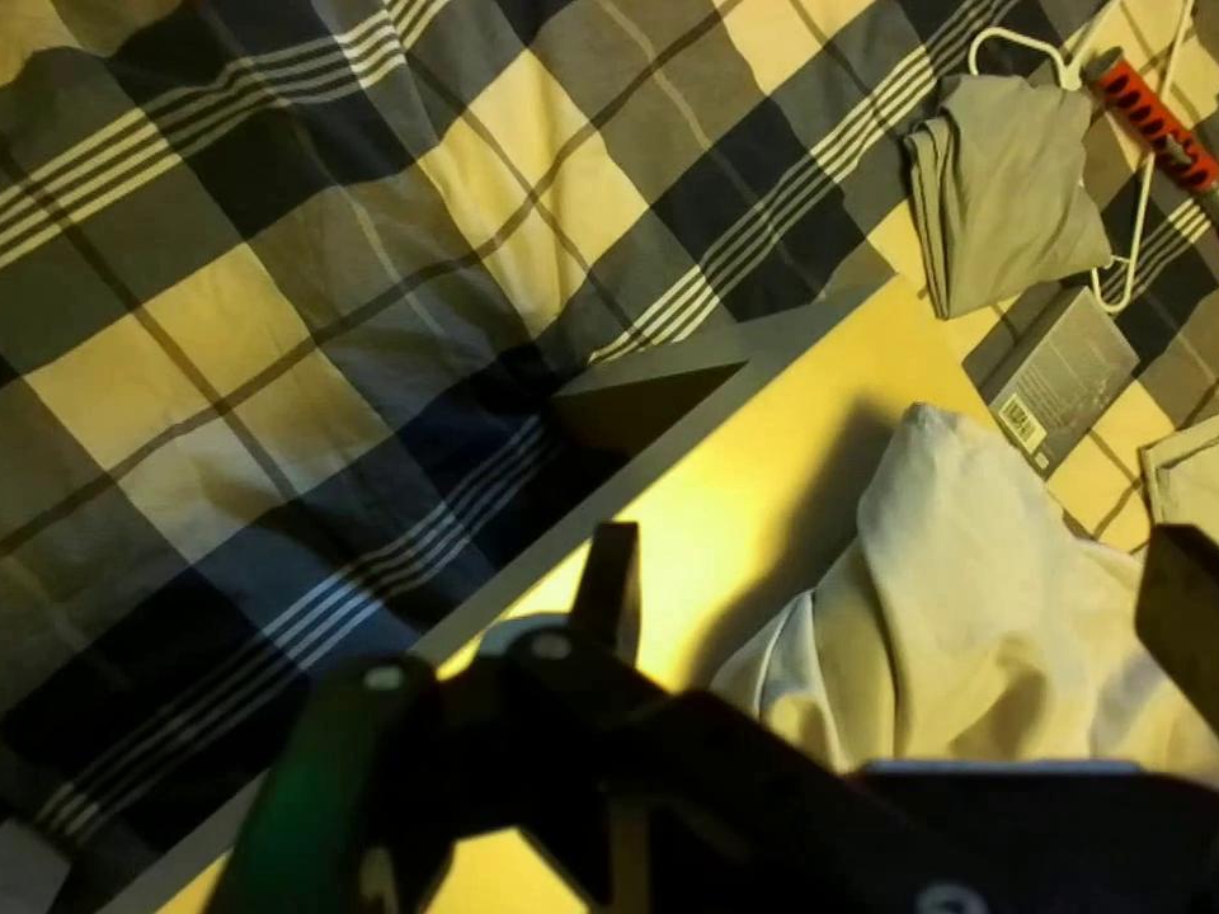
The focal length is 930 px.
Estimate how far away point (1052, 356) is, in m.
0.91
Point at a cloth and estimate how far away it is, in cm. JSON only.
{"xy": [1005, 213], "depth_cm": 86.8}
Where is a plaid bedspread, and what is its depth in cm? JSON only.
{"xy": [282, 224], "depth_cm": 61.2}
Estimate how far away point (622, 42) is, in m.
0.73
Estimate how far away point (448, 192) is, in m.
0.68
